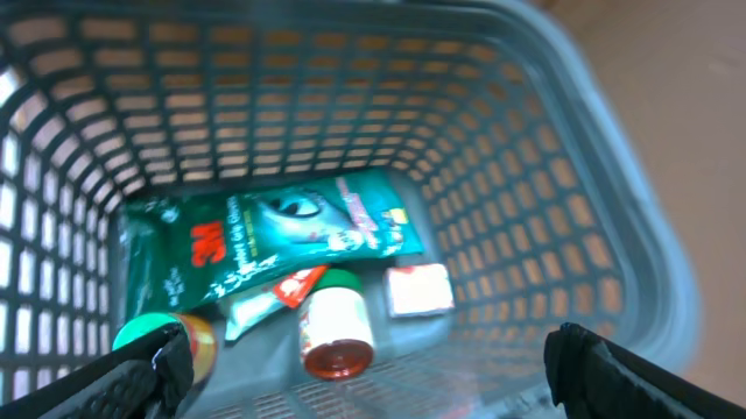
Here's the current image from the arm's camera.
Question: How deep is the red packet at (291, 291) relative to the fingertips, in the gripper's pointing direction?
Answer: About 19.8 centimeters

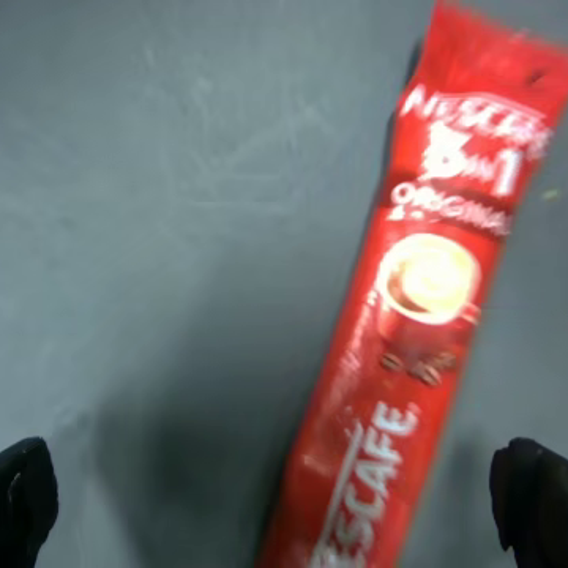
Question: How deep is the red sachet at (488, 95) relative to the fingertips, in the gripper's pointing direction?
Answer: About 3.1 centimeters

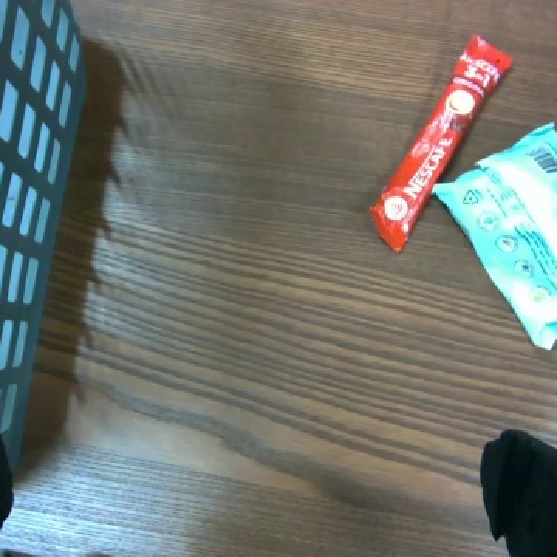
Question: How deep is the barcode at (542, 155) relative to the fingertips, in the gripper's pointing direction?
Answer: About 23.3 centimeters

